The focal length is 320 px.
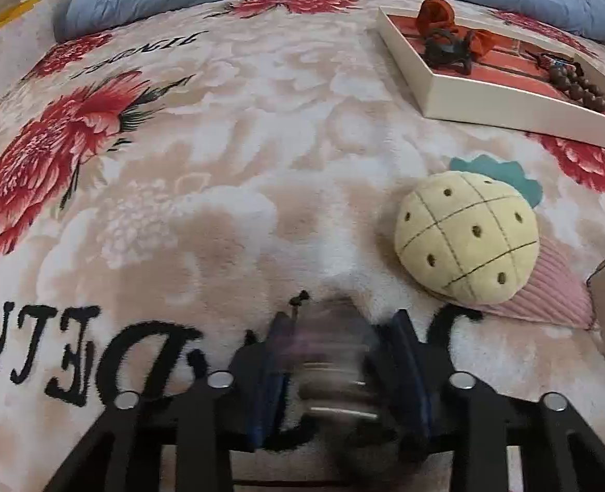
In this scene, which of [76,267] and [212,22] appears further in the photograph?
[212,22]

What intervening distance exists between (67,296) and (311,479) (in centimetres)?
14.5

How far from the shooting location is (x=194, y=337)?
0.400 feet

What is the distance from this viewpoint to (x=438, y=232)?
0.11 m

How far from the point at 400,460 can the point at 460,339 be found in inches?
2.12

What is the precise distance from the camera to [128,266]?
14.3cm

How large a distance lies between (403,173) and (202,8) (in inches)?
25.68

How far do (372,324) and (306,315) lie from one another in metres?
0.03

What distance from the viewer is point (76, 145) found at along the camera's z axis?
0.718 ft

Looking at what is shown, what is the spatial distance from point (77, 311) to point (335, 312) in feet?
0.42

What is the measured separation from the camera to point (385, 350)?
0.10 m

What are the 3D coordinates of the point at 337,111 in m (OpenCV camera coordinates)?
(0.022, -0.092, 0.205)

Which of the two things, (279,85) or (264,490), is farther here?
(279,85)

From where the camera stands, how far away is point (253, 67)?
26.8 cm

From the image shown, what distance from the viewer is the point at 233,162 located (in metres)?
0.18

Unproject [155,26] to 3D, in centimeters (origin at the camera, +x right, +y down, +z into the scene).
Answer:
(-31.4, -43.6, 48.7)

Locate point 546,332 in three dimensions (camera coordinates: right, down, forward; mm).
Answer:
(107, 40, 108)

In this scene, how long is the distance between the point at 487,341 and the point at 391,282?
49 millimetres

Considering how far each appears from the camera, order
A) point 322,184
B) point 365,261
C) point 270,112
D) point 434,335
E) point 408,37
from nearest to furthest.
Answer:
point 434,335 < point 365,261 < point 322,184 < point 270,112 < point 408,37

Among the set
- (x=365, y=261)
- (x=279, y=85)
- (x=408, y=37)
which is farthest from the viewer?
(x=408, y=37)

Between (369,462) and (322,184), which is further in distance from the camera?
(322,184)

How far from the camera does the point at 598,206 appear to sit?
14.9 centimetres

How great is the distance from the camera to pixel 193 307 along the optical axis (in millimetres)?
130
